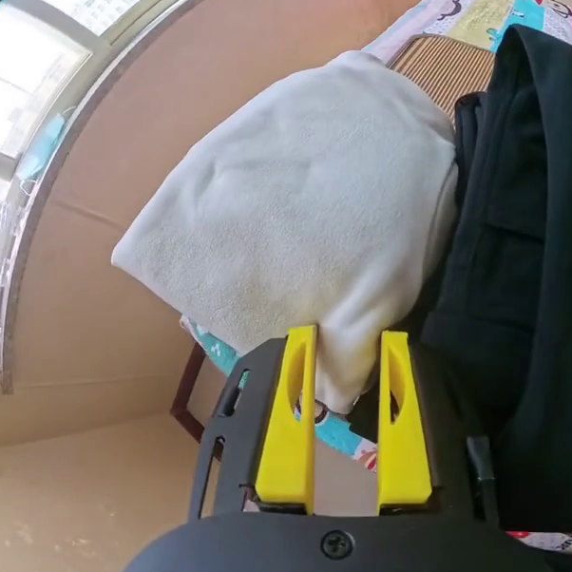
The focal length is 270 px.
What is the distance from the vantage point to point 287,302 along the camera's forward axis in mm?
122

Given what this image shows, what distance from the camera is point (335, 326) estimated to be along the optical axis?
0.114 meters

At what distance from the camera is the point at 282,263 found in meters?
0.122

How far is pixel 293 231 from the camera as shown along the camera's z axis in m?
0.121
